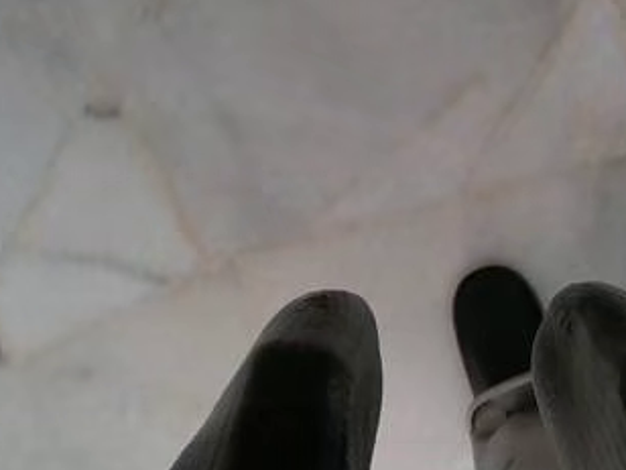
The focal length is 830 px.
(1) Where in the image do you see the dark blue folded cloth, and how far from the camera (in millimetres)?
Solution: No dark blue folded cloth in view.
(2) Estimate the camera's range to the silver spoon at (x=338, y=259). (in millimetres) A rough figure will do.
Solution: No silver spoon visible.
